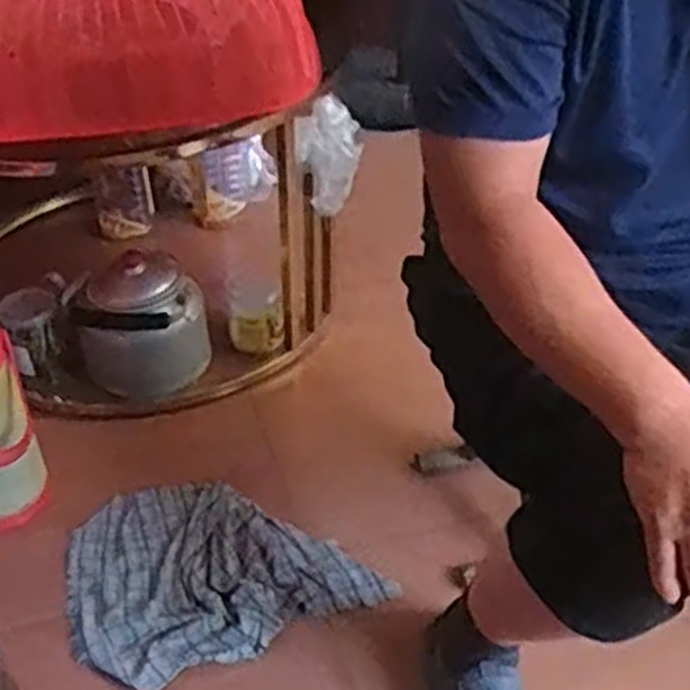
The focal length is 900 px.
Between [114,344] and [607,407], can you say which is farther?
[114,344]

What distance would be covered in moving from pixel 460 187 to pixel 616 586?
1.173 feet

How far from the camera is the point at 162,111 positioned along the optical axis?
118.4cm

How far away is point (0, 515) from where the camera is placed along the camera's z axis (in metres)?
1.190

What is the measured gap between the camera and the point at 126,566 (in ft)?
3.808

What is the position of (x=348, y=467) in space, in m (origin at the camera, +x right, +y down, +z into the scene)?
(0.004, 0.187, 1.375)

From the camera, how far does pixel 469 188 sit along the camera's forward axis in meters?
0.730

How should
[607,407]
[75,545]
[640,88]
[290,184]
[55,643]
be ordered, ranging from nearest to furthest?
[607,407] → [640,88] → [55,643] → [75,545] → [290,184]

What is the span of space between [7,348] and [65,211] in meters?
0.722

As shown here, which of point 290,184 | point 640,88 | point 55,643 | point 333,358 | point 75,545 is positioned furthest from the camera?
point 333,358

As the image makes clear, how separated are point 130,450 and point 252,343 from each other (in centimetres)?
27.8

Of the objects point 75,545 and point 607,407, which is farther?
point 75,545

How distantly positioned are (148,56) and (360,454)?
0.640m

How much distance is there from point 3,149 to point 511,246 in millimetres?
751

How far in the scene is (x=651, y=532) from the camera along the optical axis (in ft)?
2.176

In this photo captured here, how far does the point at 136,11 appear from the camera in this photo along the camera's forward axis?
1192mm

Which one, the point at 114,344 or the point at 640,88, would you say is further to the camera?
the point at 114,344

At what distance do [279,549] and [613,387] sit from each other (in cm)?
62.2

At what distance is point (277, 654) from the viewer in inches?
42.03

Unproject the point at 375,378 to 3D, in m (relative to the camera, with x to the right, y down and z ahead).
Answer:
(0.048, 0.055, 1.467)

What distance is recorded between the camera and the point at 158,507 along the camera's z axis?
4.122ft

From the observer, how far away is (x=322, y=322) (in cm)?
154.4

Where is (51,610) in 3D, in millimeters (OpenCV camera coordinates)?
(-371, 337, 1101)
